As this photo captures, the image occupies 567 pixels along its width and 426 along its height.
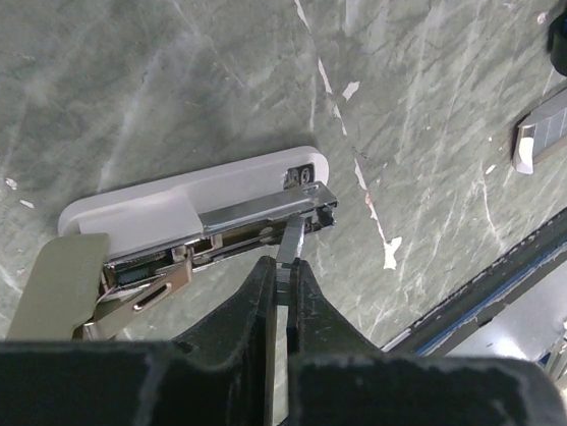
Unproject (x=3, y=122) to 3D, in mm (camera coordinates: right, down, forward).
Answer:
(-80, -26, 129)

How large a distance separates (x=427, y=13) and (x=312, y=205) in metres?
0.09

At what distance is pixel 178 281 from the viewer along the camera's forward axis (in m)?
0.15

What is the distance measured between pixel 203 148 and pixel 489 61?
147mm

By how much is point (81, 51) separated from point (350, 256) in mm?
180

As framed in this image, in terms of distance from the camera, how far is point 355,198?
22.7 cm

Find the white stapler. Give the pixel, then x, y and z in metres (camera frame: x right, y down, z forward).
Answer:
(170, 200), at (-0.040, -0.004, 0.158)

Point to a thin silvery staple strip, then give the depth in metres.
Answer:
(291, 241), 0.156 metres

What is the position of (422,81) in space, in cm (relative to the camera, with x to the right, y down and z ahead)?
(6.4, -6.0, 19.7)

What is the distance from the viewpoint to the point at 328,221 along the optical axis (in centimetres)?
17.7

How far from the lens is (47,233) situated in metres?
0.16

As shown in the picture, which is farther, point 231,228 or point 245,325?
point 231,228

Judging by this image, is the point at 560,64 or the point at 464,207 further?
the point at 464,207

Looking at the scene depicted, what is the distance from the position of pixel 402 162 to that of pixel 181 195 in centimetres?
12.1

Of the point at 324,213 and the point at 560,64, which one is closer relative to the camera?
the point at 324,213

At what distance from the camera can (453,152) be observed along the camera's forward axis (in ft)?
0.80

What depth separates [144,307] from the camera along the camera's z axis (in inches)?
5.52

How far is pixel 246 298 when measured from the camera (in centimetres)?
10.4

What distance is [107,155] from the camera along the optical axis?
0.15 meters
